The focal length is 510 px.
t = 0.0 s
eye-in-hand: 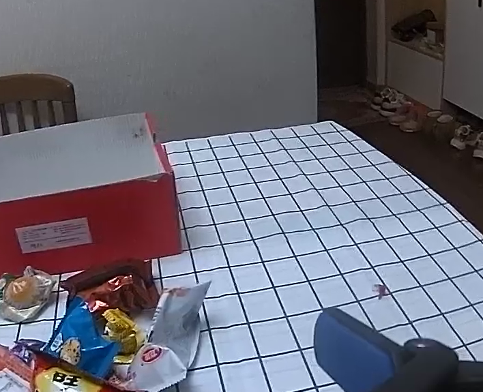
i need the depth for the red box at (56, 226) 0.51 meters.
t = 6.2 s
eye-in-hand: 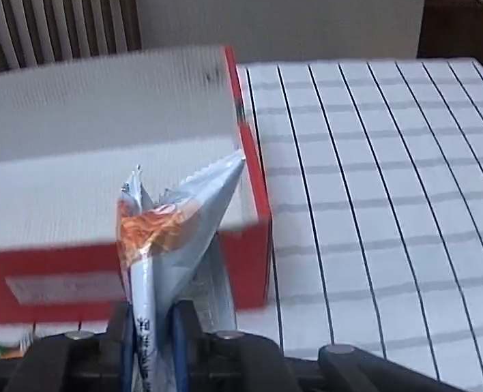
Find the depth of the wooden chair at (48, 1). 1.10 meters.
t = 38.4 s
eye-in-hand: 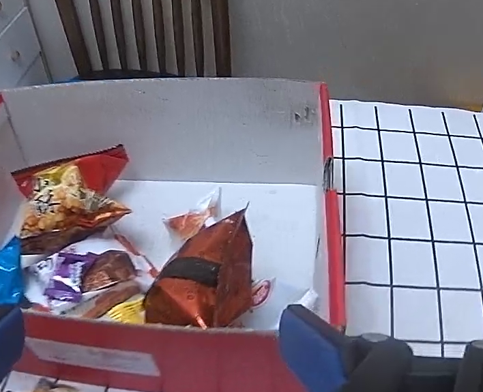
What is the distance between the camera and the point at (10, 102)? 0.40 meters.
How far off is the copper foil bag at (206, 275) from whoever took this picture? 0.28 meters.
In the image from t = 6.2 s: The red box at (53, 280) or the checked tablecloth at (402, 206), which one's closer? The red box.
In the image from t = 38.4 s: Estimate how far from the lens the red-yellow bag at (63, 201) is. 0.36 meters.
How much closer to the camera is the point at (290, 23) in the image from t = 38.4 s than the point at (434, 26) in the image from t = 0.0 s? 1.68 meters.
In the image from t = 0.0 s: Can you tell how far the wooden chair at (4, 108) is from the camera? 1.34 meters.
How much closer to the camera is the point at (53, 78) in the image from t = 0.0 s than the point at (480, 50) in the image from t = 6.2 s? 0.79 meters.
